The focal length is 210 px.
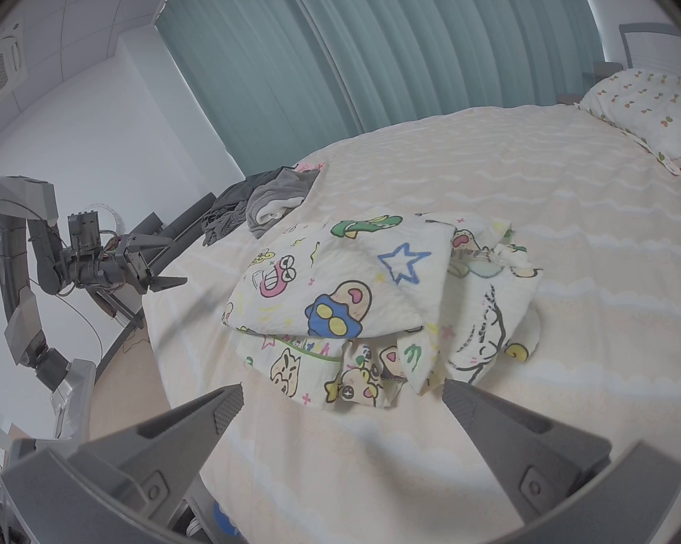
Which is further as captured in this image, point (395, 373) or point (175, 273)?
point (175, 273)

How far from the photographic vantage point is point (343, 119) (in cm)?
140.6

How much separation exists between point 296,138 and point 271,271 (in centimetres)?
195.0

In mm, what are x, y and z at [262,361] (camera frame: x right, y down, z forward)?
(-77, 87, 192)

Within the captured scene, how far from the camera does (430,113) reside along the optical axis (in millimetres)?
1135

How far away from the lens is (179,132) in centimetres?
168.7

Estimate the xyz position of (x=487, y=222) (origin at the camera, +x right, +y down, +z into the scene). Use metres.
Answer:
(0.138, -0.047, 0.174)

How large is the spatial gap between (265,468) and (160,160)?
269.1 cm

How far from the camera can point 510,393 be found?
0.103 meters

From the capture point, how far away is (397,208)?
1.066 ft

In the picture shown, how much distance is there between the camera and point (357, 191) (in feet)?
1.476

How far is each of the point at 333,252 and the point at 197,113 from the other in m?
2.856

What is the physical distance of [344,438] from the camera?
12.5 centimetres

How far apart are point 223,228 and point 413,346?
0.746m

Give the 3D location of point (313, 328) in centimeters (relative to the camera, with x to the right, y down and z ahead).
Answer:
(-2.0, 4.2, 15.3)

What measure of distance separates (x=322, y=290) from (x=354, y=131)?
1.690 meters

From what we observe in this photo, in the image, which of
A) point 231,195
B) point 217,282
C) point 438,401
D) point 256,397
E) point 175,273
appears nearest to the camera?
point 438,401

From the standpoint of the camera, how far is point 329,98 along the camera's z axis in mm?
1322

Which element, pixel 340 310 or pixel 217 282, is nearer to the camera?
pixel 340 310

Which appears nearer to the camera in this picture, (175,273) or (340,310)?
(340,310)

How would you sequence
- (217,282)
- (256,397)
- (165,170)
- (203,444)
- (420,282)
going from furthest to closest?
(165,170)
(217,282)
(256,397)
(420,282)
(203,444)

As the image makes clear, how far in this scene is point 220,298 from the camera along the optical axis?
353 mm

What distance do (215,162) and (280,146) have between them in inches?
34.44
